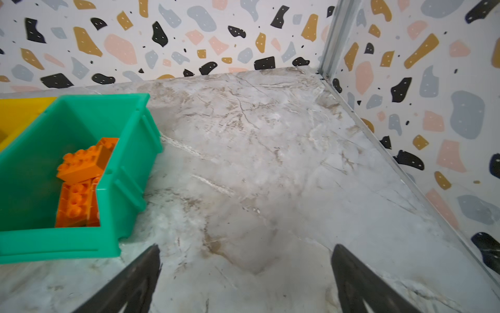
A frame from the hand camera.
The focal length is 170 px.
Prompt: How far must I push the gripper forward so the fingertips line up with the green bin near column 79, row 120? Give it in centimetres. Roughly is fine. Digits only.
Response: 18

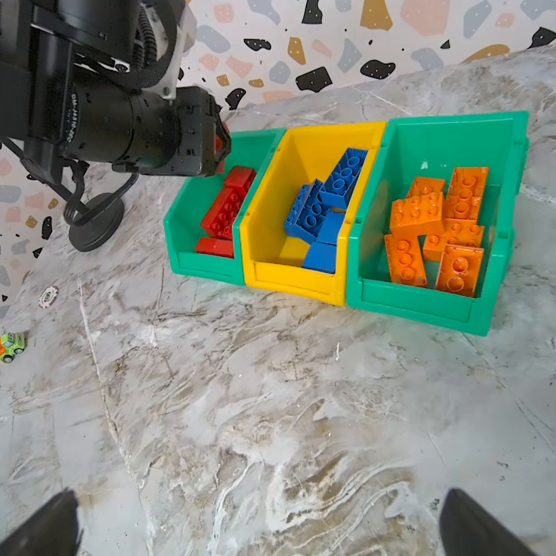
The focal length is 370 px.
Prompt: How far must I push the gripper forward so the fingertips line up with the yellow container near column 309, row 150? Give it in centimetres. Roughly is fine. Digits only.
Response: 41

